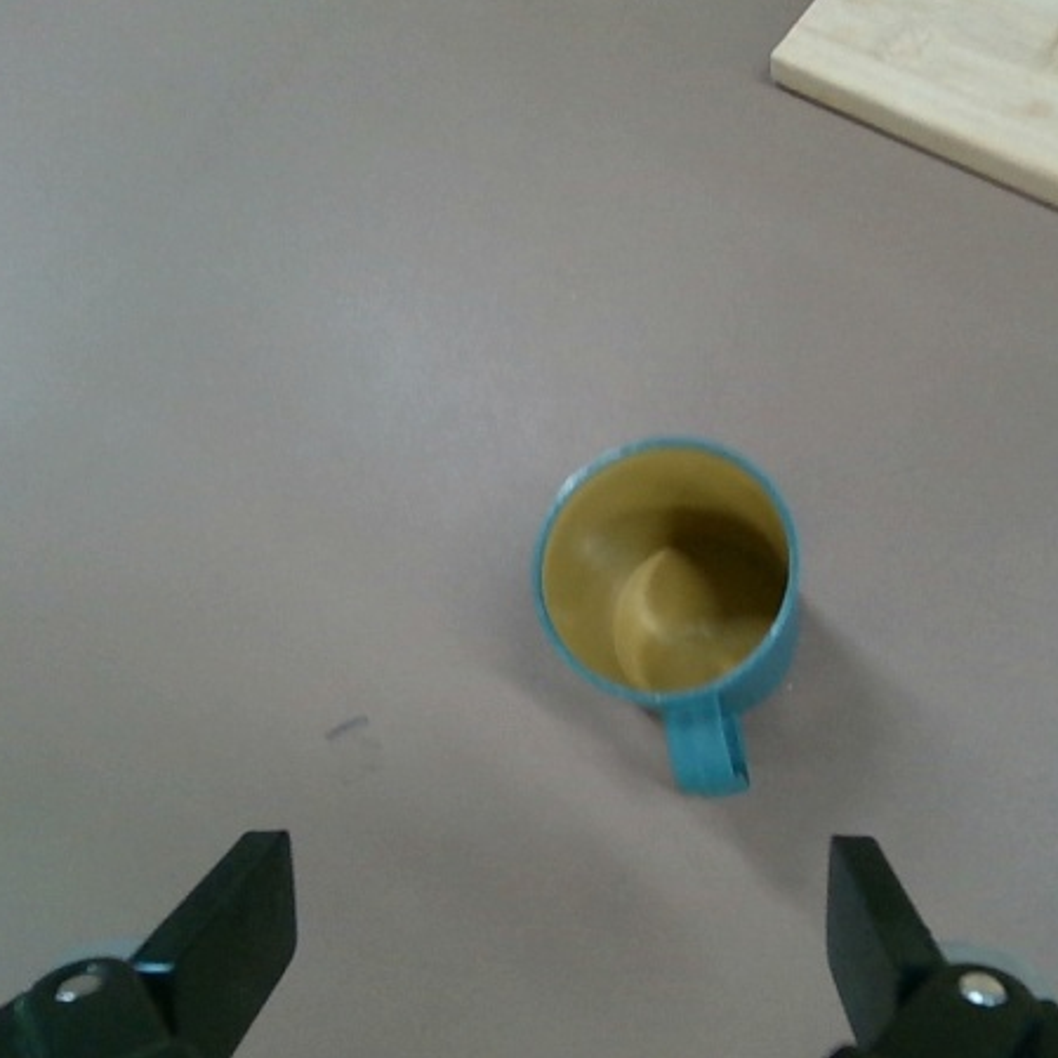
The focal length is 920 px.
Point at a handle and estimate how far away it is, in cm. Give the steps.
Pixel: (708, 750)
Edges: (697, 700), (716, 795)
Size in pixels = √((716 - 697)² + (795 - 700)²) = 97 px
Real size ≈ 3.0 cm
Depth = focal length × real size / size in pixels = 920 × 3.0 / 97 = 28.5 cm
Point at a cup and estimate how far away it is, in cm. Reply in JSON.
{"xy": [665, 573], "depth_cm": 37.6}
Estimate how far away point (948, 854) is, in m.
0.324
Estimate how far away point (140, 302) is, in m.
0.488
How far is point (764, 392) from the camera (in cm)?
39.4
